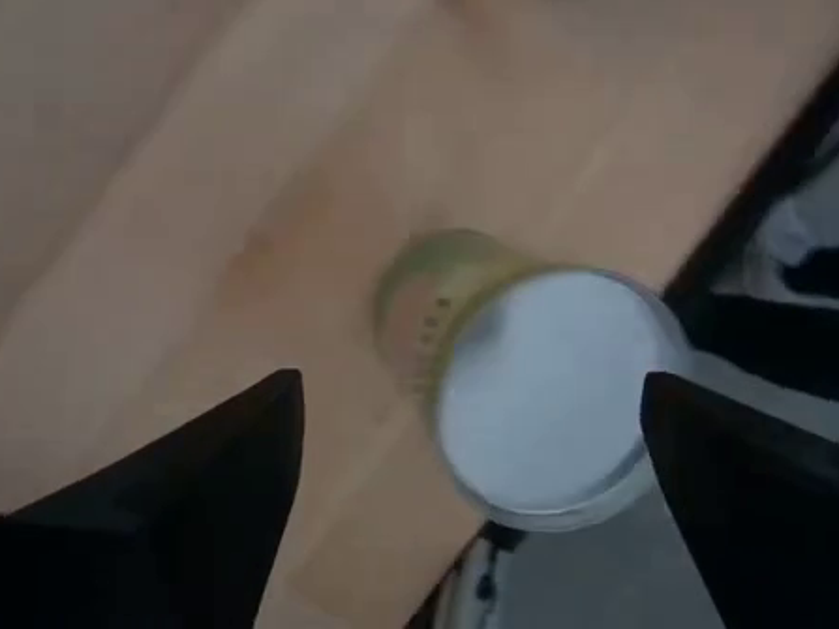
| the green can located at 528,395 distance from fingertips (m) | 0.046 |
